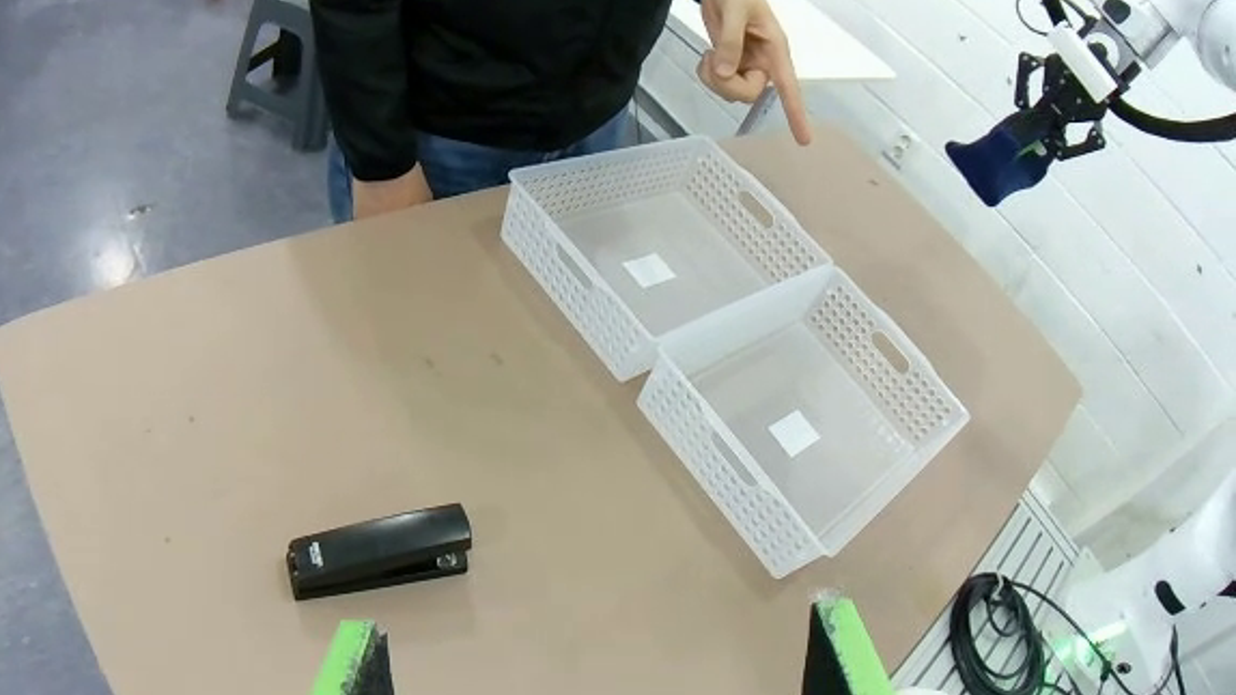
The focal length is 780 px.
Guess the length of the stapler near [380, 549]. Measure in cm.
11.6 centimetres.

